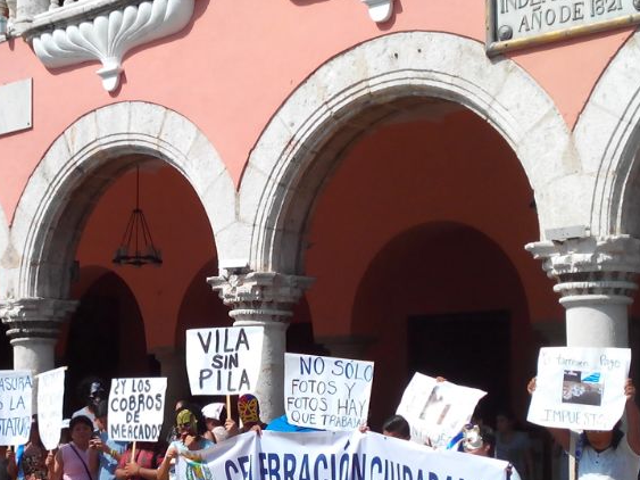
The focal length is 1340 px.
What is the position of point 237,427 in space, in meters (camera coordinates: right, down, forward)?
(-0.66, 1.50, 10.71)

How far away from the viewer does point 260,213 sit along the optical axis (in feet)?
38.6

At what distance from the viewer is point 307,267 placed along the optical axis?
16.1 m

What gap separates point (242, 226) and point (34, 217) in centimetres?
296

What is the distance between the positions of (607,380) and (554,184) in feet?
6.15

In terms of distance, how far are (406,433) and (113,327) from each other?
37.0 ft

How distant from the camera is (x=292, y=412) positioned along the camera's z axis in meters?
9.87

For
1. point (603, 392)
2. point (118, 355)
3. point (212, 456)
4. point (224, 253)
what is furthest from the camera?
point (118, 355)

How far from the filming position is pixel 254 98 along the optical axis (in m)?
12.0

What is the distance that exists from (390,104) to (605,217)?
95.9 inches

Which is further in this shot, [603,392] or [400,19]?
[400,19]

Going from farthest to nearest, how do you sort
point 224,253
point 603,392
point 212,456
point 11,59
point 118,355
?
point 118,355
point 11,59
point 224,253
point 212,456
point 603,392

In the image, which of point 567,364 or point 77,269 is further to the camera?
point 77,269

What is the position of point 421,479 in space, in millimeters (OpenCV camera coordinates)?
(682, 1609, 9028)

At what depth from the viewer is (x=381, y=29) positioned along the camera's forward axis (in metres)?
11.2

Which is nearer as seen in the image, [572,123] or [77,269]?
[572,123]

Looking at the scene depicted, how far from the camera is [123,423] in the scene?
1094 cm

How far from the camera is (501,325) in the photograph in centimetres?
1595

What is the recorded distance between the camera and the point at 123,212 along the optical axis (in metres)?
17.7

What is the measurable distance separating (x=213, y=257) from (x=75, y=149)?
407cm

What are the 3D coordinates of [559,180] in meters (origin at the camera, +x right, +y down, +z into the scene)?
(1.71, -0.42, 9.92)

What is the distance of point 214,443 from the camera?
10.4m

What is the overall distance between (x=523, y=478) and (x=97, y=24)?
6520 millimetres
